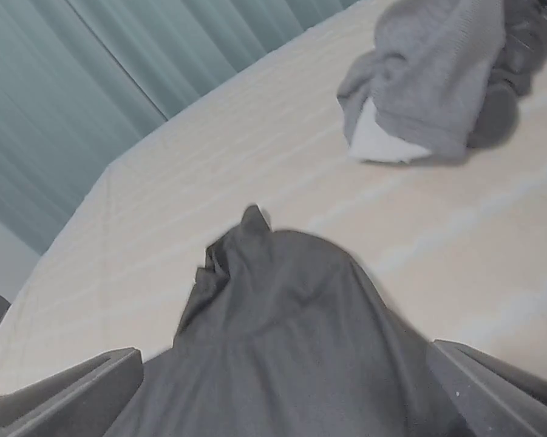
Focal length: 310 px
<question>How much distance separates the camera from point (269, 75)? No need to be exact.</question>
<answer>Estimated at 81 centimeters.</answer>
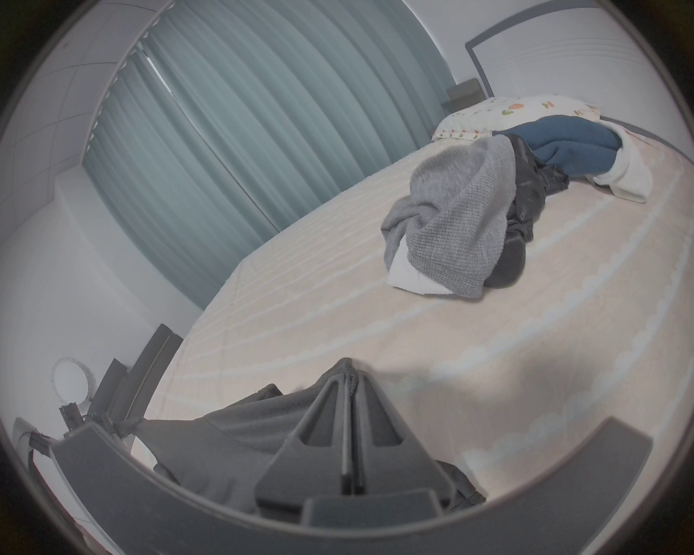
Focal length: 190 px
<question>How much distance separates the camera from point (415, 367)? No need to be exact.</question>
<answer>Estimated at 16 centimeters.</answer>
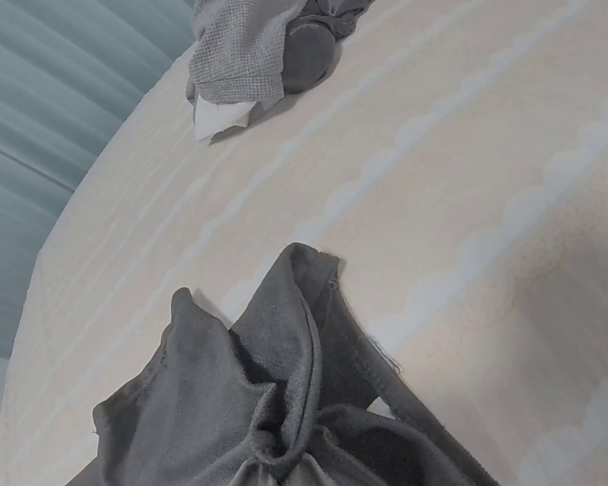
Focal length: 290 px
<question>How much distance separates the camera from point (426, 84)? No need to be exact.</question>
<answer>Estimated at 18 centimeters.</answer>
